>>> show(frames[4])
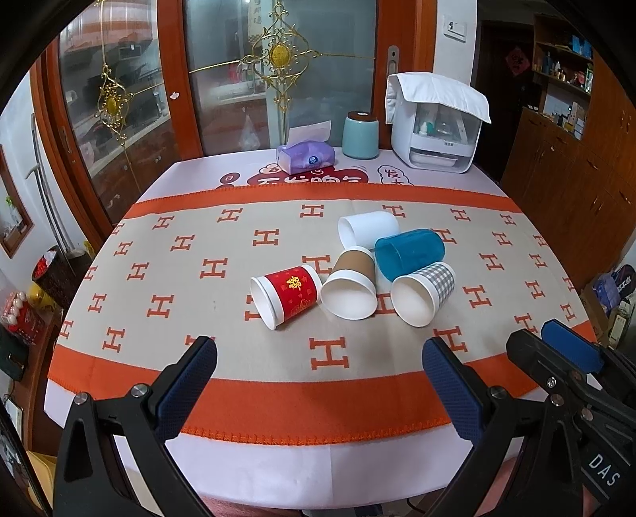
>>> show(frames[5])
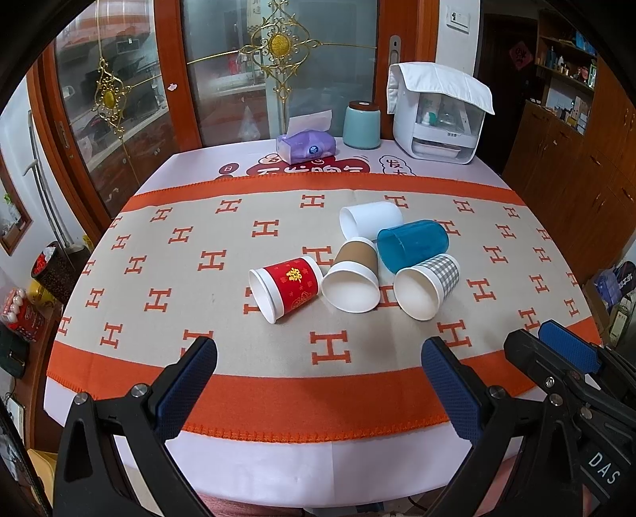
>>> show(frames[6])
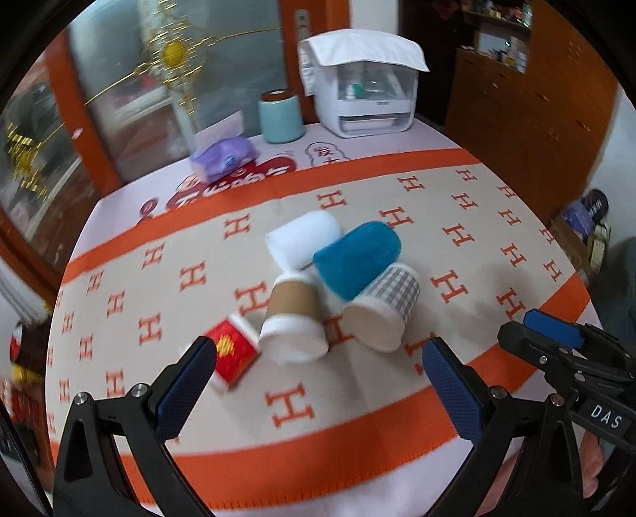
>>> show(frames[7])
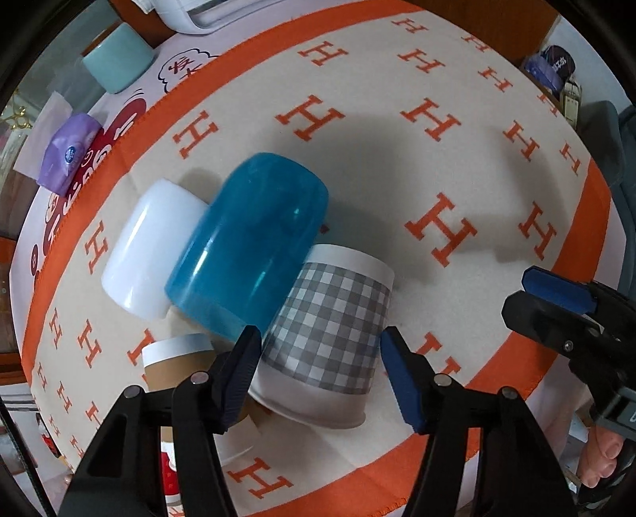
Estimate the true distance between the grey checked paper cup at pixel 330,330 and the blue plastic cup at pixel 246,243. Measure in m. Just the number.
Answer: 0.059
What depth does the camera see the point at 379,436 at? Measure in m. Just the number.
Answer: 0.153
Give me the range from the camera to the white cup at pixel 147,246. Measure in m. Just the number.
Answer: 0.130
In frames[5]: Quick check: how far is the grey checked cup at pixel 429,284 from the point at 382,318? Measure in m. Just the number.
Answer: 0.077
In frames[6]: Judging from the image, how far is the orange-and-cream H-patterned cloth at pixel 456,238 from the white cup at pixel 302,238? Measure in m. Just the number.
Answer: 0.259
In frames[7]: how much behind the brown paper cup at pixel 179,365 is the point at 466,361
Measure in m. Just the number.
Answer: 0.032
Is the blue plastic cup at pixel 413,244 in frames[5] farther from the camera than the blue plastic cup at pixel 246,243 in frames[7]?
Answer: Yes
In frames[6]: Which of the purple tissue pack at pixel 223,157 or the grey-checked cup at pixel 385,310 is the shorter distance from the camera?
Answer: grey-checked cup
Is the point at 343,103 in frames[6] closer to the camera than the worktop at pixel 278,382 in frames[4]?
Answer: No
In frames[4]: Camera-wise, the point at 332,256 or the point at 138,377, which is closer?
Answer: point at 138,377
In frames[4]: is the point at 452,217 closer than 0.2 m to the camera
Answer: No
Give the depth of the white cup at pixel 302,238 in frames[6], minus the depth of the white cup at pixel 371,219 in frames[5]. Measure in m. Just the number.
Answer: -0.053
